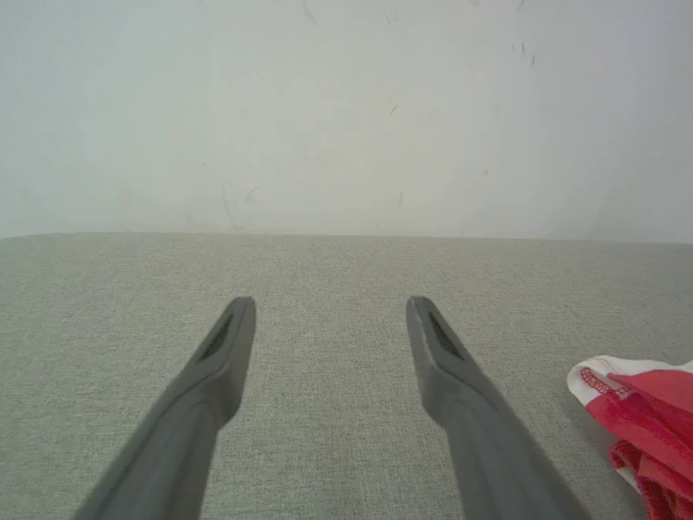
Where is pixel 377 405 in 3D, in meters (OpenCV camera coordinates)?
(0.019, 0.088, 0.225)

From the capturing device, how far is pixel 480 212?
633 millimetres

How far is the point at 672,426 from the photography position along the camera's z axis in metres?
0.180

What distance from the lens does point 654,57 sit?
0.544 m

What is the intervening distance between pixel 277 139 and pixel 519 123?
1.173ft

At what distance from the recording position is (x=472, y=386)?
78 mm

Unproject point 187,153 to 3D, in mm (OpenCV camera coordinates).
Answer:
(-228, -152, 553)

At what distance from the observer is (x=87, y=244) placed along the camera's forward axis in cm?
41.1

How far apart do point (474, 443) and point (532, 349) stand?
0.257 meters

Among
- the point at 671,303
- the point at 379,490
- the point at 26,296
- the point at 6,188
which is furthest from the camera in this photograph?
the point at 6,188

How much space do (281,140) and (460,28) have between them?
281 millimetres

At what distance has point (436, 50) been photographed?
1.704ft

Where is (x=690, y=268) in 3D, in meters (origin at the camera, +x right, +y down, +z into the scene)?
(0.418, 0.010, 0.448)

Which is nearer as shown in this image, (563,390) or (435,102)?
(563,390)

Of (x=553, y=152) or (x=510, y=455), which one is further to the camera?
(x=553, y=152)

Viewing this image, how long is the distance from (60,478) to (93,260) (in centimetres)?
24.9

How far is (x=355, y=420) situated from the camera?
21.4 centimetres

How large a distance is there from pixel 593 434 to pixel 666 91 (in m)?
0.601

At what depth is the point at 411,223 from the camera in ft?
2.073

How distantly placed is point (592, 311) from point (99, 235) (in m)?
0.525

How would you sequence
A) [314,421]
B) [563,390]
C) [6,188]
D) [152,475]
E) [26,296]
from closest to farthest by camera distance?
1. [152,475]
2. [314,421]
3. [563,390]
4. [26,296]
5. [6,188]

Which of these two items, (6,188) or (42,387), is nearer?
(42,387)

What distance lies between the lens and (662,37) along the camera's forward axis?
0.533 m
